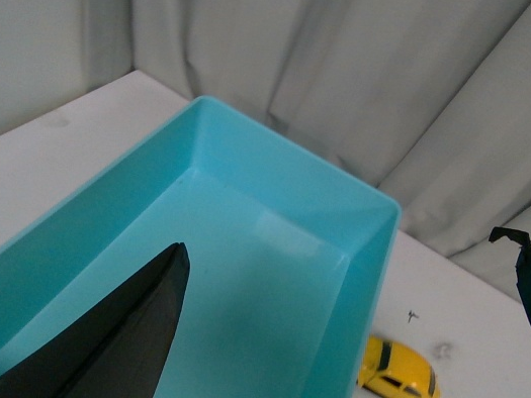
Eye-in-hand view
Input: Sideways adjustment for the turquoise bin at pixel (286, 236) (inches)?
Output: left: 1.3
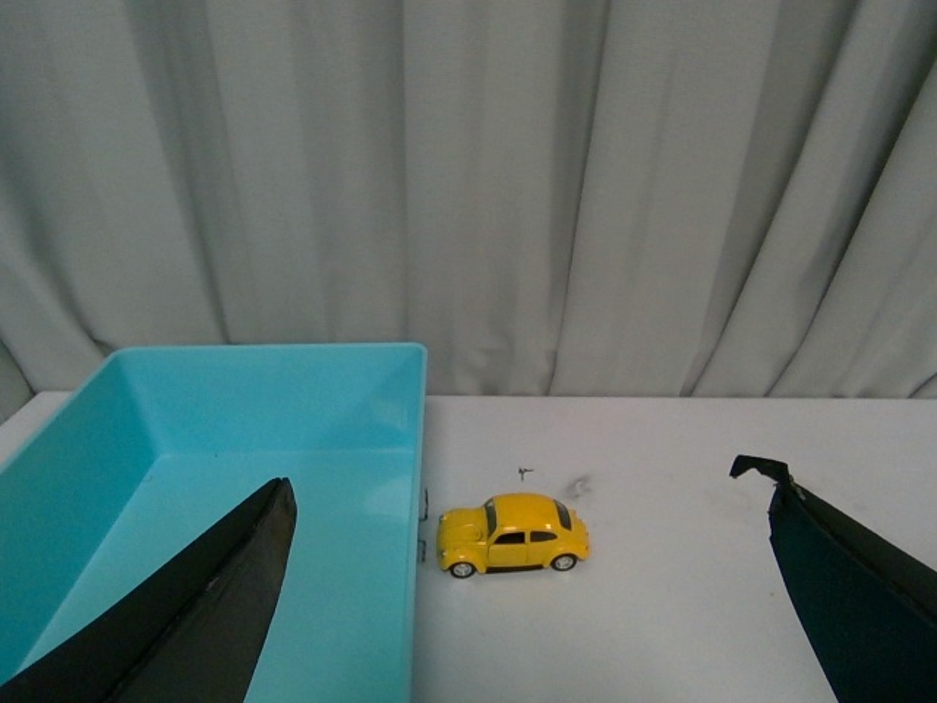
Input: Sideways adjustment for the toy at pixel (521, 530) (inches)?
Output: right: 1.1
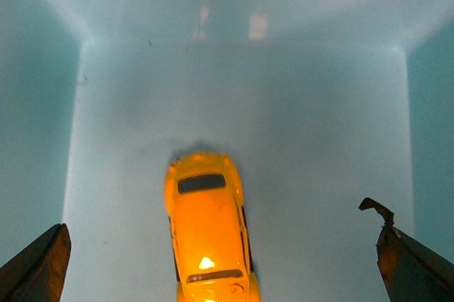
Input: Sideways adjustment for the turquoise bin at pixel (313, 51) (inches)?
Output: right: 3.0
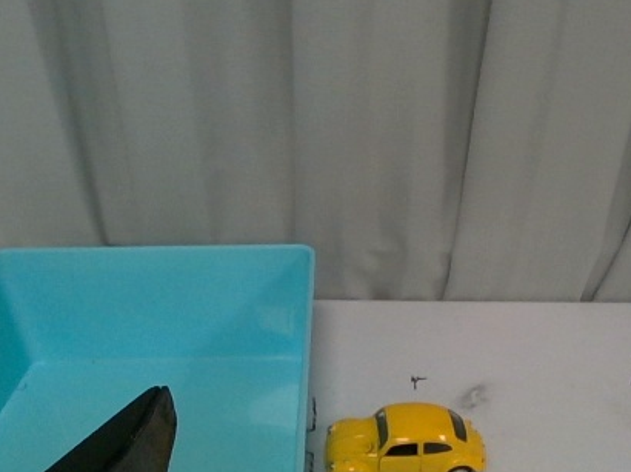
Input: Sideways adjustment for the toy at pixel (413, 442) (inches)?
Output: right: 1.1
